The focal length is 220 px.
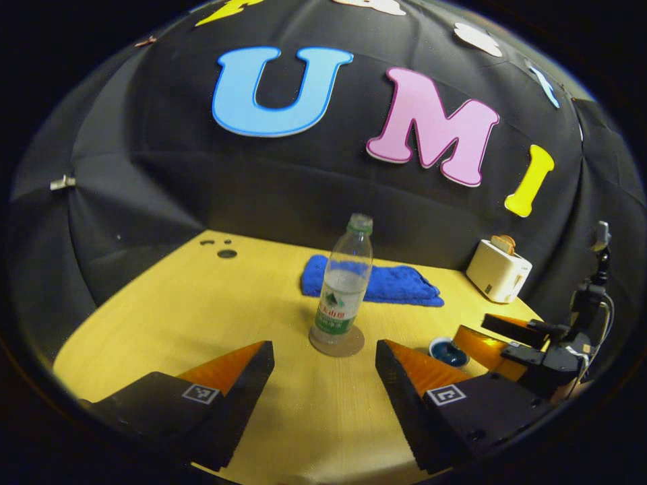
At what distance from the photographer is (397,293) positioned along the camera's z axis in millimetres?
495

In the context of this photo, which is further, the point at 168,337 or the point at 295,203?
the point at 295,203

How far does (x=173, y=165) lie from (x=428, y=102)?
708 millimetres

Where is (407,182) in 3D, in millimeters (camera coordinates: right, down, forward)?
(218, -178, 504)

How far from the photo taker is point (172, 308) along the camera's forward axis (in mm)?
322

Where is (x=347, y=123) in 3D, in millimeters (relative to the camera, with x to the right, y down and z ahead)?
(57, -315, 425)

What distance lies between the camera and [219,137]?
424mm

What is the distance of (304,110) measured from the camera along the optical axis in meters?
0.399

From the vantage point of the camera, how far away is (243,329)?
0.331m

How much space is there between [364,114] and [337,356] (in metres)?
0.573

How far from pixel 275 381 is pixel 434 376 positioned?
25.4 centimetres

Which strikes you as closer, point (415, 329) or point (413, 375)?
point (413, 375)

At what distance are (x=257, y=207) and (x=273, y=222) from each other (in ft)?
0.218

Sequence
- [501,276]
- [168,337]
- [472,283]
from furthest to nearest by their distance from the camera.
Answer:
[472,283] > [501,276] > [168,337]

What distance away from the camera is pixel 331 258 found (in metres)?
0.284

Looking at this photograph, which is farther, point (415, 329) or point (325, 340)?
point (415, 329)

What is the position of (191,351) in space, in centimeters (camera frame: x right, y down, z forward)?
(-21.1, 19.8, 24.9)

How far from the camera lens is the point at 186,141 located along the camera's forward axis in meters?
0.418

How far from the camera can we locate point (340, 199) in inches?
21.06

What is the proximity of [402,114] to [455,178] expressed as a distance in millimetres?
247

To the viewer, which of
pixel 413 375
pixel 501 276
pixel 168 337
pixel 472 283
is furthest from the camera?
pixel 472 283

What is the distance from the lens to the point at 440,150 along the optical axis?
0.446 metres

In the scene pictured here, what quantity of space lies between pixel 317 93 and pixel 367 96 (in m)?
0.118
